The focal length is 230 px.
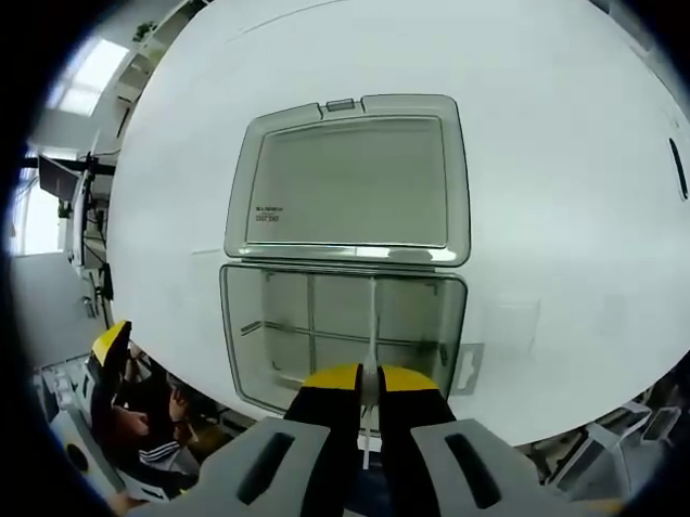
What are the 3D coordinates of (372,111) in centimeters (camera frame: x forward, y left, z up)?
(13.8, -1.8, 10.6)

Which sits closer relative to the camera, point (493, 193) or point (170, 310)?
point (493, 193)

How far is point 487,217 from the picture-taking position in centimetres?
14.2

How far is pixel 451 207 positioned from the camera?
12.2cm

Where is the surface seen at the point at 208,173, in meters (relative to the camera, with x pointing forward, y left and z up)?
(0.214, 0.156, 0.096)

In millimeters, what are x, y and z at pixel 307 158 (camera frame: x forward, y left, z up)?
(157, 29, 74)

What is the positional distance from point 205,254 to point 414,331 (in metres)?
0.220

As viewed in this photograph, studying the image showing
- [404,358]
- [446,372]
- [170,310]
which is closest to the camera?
[446,372]

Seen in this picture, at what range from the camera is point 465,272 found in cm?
14.8

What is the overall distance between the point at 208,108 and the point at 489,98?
1.077ft

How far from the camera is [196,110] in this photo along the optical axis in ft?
0.751

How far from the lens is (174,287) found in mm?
241

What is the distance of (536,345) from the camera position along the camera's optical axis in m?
0.129

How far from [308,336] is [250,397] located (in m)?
0.076

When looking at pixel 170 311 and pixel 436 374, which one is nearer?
pixel 436 374

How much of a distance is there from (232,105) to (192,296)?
9.16 inches

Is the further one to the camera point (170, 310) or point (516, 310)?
point (170, 310)

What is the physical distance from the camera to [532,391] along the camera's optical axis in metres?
0.128

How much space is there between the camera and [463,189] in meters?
0.117

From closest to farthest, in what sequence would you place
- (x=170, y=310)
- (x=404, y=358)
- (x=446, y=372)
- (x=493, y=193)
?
(x=446, y=372) < (x=493, y=193) < (x=404, y=358) < (x=170, y=310)

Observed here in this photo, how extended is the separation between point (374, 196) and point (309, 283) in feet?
0.275

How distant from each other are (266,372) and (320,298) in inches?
3.88

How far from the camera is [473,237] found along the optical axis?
14.6cm
